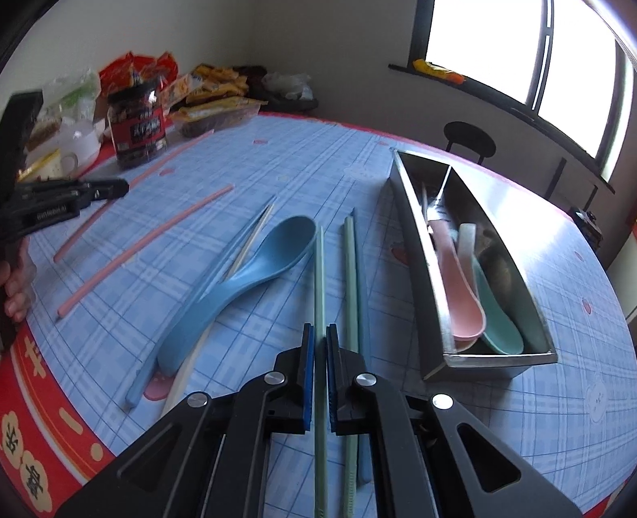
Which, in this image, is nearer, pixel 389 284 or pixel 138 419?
pixel 138 419

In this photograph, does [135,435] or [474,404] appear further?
[474,404]

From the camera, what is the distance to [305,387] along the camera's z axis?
0.243 ft

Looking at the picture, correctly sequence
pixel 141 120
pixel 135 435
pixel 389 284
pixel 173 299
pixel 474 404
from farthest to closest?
pixel 141 120 → pixel 389 284 → pixel 173 299 → pixel 474 404 → pixel 135 435

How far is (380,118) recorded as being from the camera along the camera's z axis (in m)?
1.060

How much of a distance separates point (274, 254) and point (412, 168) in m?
0.236

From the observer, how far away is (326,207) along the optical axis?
0.807 ft

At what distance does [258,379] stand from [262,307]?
0.275 feet

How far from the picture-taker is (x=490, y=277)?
7.24 inches

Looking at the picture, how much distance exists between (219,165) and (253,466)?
339 mm

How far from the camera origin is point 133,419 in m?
0.089

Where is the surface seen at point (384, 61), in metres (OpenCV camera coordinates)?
(0.310, -0.931, 0.868)

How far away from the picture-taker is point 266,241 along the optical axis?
0.184 meters

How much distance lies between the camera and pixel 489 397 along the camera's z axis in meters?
0.116

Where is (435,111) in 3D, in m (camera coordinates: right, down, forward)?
(0.555, -0.706, 0.942)

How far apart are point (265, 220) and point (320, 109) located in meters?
1.165

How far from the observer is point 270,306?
0.517 feet

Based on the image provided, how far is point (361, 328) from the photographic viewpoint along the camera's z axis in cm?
14.8

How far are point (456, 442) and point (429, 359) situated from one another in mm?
82

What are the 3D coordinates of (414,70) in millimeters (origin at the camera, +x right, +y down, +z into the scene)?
(443, -874, 844)

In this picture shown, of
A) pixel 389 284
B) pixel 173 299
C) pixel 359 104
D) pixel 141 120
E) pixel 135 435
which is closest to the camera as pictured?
pixel 135 435

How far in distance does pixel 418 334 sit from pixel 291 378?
10.3 cm

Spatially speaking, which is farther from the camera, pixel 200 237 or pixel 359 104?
pixel 359 104
